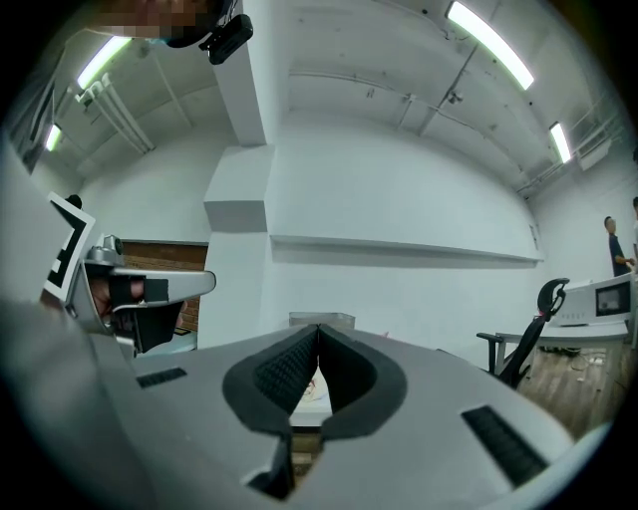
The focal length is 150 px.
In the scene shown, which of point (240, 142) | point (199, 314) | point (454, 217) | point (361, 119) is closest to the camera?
point (199, 314)

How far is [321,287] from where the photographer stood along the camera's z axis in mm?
1031

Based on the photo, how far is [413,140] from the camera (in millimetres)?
1365

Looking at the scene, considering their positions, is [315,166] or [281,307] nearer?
[281,307]

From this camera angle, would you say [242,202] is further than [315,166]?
No

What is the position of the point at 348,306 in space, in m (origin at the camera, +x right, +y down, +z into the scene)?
(0.211, 0.365, 1.007)

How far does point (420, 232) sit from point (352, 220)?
551mm

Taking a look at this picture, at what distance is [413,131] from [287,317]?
98.58 inches

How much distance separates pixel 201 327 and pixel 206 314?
92 mm

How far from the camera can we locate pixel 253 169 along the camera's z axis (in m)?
0.855

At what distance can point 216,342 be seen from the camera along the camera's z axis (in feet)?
2.338

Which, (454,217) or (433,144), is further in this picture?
(433,144)

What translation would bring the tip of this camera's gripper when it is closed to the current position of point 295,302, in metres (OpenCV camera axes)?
(-0.146, 0.276, 0.886)

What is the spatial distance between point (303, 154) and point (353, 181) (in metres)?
0.488

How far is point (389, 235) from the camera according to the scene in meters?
0.989

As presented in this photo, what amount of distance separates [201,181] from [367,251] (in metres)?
1.519

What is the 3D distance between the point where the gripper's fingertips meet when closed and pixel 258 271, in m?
0.811

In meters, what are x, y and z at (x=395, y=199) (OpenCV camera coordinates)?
(0.611, -0.431, 1.080)

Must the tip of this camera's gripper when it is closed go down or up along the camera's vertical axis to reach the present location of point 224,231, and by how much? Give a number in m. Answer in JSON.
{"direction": "up", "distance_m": 0.201}

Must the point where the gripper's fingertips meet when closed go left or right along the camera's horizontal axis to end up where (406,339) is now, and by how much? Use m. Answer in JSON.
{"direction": "right", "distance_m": 0.677}

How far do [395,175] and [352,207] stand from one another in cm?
58.3

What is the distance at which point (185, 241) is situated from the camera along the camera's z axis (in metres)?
0.908

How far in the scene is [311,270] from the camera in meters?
1.058

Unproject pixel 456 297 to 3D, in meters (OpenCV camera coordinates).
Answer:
(1.267, 0.399, 1.068)

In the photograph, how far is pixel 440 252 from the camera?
46.00 inches

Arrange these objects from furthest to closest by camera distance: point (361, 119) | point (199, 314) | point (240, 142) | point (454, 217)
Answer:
point (361, 119), point (454, 217), point (240, 142), point (199, 314)

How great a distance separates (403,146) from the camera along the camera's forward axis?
130.2 cm
